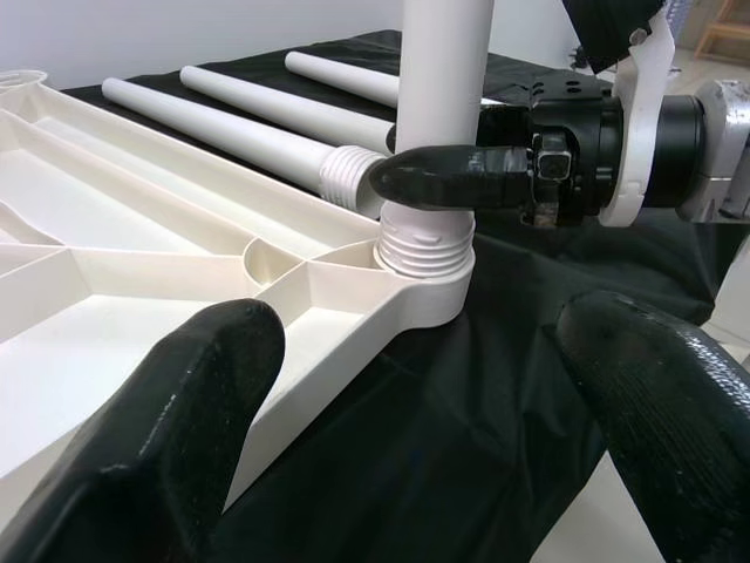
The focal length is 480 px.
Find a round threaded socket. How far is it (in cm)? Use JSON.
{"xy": [424, 264], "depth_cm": 20.9}
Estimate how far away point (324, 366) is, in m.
0.172
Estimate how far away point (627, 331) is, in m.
0.077
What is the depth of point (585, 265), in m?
0.281
